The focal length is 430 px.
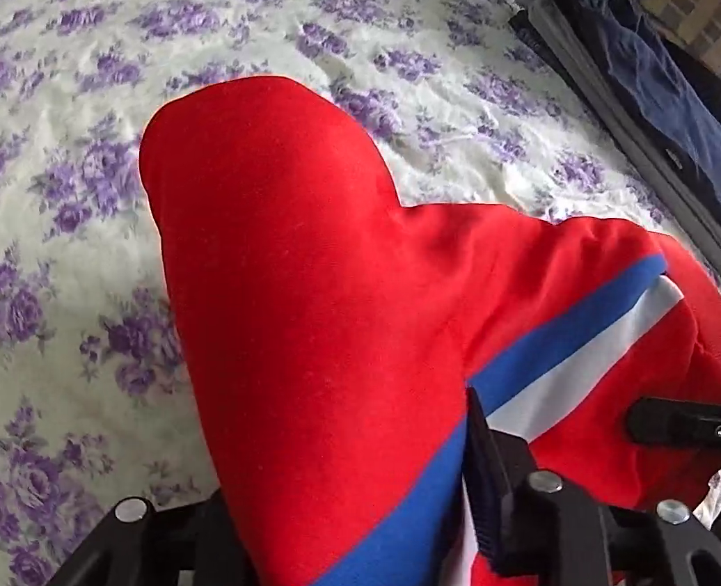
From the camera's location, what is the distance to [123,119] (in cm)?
20.2

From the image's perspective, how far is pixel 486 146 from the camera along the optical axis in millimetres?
271

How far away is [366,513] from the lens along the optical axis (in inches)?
2.80

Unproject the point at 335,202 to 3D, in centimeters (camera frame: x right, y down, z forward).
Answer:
(-0.6, -2.1, 9.8)

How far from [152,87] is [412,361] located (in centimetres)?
23.4

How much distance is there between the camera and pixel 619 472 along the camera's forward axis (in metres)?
0.137

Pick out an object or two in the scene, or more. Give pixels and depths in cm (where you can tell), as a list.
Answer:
- red pants (310, 284): 8.5 cm
- floral bedspread (59, 47)
- dark blue garment (671, 96): 33.0 cm

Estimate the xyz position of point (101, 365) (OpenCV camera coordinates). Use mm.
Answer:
(-107, 29, 150)

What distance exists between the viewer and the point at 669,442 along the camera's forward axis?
0.417ft

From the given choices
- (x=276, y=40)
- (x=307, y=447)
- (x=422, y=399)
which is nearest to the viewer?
(x=307, y=447)

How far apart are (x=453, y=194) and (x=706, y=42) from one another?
0.673 metres

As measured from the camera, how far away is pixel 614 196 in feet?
0.964

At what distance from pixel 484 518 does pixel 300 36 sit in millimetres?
324

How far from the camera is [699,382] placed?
0.134m

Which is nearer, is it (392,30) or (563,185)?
(563,185)

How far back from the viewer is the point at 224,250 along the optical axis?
0.284 feet

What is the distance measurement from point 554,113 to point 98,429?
398 mm

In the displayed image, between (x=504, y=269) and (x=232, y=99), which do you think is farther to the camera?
(x=504, y=269)
